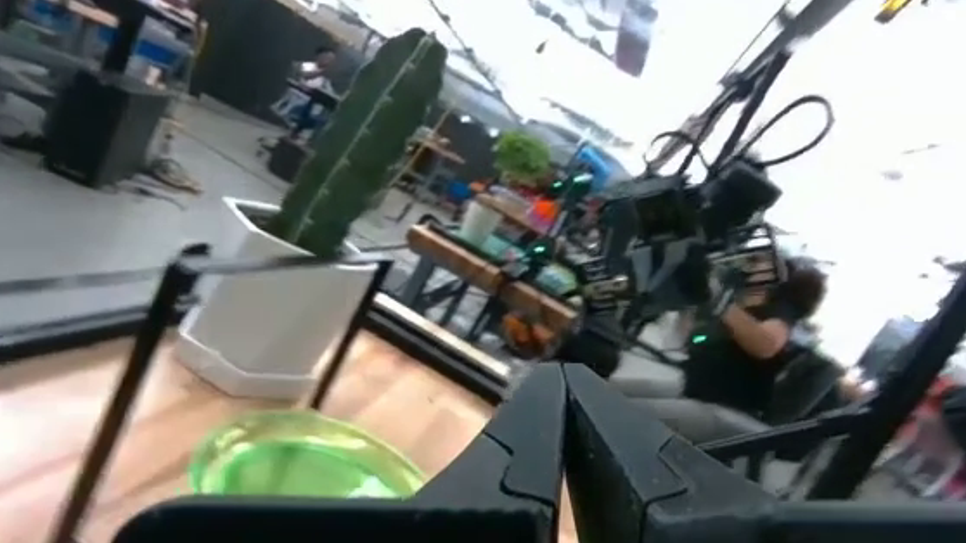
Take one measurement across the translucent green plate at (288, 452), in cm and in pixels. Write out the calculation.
Physical span ≈ 13.7 cm
Opposite edges: (196, 450), (404, 456)
Apparent span = sqrt((404 - 196)^2 + (456 - 450)^2) = 208 px
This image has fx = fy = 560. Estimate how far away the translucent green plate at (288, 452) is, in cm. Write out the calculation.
Distance from the camera = focal length * physical span / apparent span = 560 * 13.7 / 208 = 36.9 cm
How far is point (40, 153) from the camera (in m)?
3.13
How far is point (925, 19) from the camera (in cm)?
294.0
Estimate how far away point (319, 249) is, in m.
0.50
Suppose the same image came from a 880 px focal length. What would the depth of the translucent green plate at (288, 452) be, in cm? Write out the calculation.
Distance from the camera = focal length * physical span / apparent span = 880 * 13.7 / 208 = 58.0 cm
